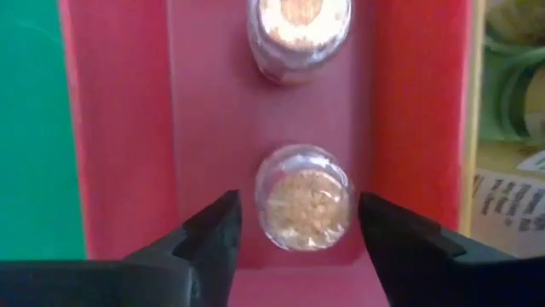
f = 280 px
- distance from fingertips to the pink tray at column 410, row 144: 6 centimetres
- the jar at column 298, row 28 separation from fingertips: 6 centimetres
